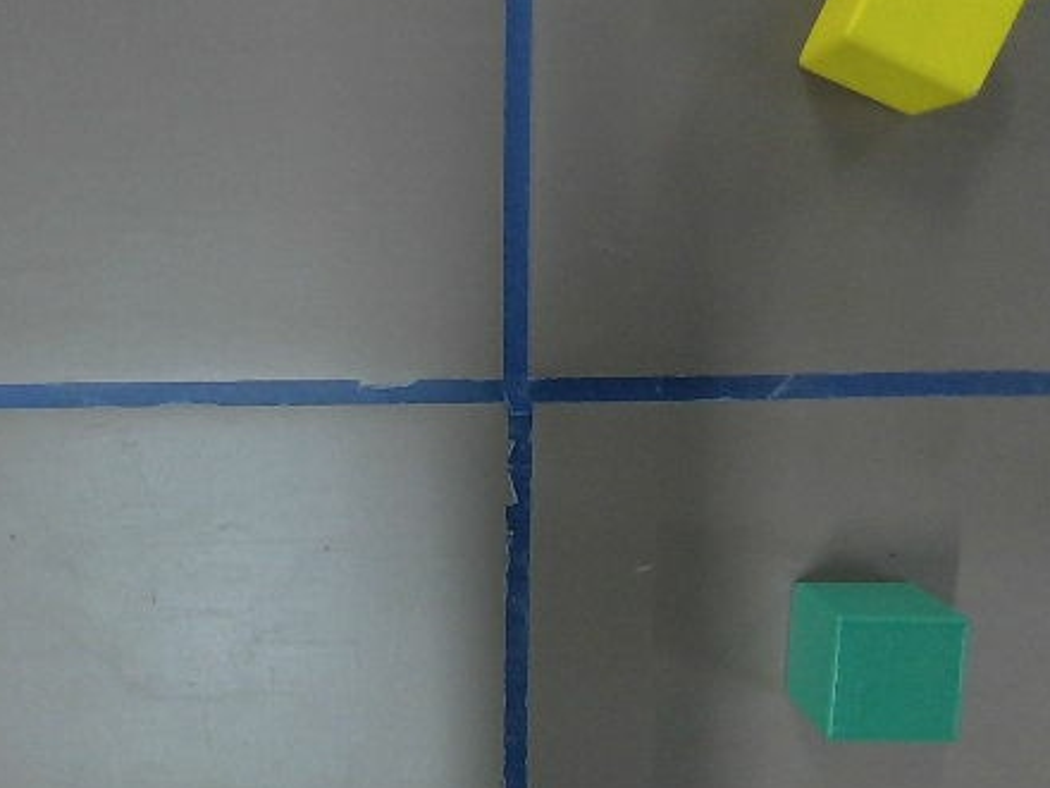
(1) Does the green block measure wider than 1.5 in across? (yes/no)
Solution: yes
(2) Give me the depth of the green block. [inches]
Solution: 16.0 in
